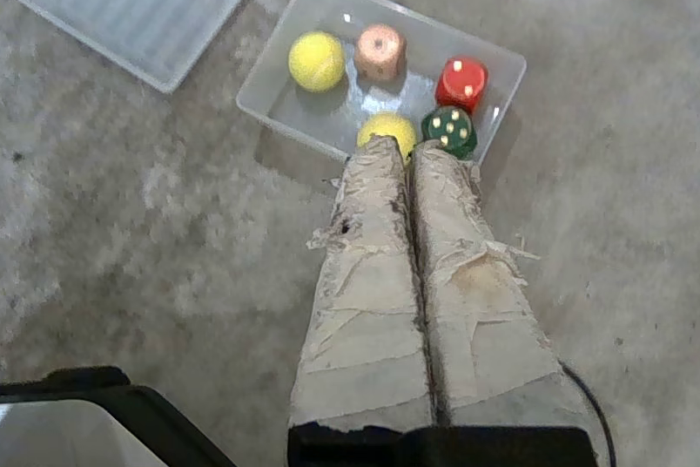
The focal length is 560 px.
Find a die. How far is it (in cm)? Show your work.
Pixel: (461, 87)
Opposite edges: (455, 105), (469, 57)
Size in the image = sqrt((469 - 455)^2 + (105 - 57)^2) = 50 px
Real size ≈ 5.4 cm
Depth = focal length * real size / size in the image = 560 * 5.4 / 50 = 60.5 cm
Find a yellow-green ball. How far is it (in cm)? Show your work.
Pixel: (317, 65)
Opposite edges: (316, 31), (316, 91)
Size in the image = 91 - 31 = 60 px
Real size ≈ 6.7 cm
Depth = focal length * real size / size in the image = 560 * 6.7 / 60 = 62.5 cm
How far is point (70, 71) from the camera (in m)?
0.714
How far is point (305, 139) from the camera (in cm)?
62.6
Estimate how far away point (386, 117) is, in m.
0.601
